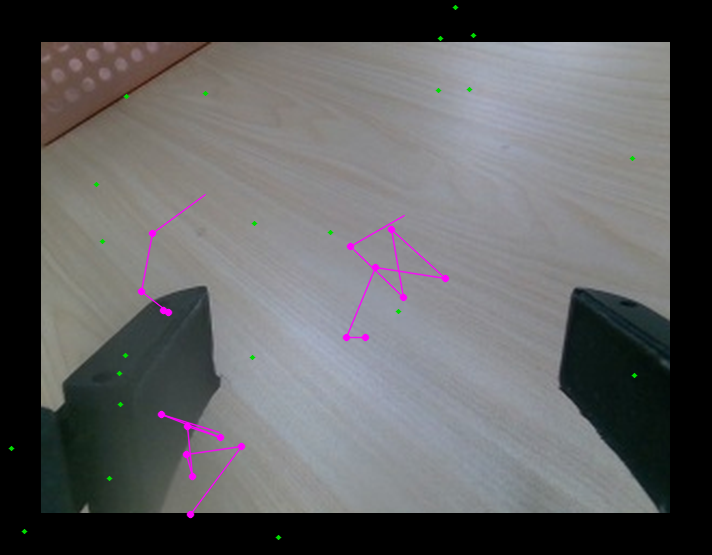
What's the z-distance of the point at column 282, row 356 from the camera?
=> around 18.7 cm
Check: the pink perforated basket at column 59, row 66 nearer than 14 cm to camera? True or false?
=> false
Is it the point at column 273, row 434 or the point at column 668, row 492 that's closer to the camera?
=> the point at column 668, row 492
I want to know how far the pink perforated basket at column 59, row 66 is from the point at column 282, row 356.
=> around 30.3 cm
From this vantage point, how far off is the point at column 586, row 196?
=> around 20.5 cm
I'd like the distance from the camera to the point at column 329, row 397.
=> around 17.1 cm
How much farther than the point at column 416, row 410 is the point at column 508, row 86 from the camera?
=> around 10.7 cm
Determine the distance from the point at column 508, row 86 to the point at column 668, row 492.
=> around 24.6 cm
